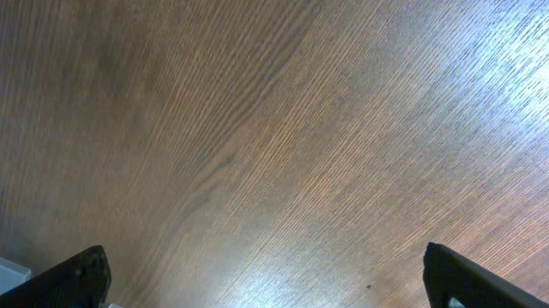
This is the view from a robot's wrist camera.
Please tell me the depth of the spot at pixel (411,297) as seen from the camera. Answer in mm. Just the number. 339
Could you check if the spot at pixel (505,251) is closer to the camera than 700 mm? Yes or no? Yes.
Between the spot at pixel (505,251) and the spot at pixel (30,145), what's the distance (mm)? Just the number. 461
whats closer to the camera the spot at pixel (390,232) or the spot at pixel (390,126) spot at pixel (390,126)
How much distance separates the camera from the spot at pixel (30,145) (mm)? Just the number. 286
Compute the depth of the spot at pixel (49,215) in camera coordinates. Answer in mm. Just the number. 325
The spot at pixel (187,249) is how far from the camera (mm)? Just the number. 332
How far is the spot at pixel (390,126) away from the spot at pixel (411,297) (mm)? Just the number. 201
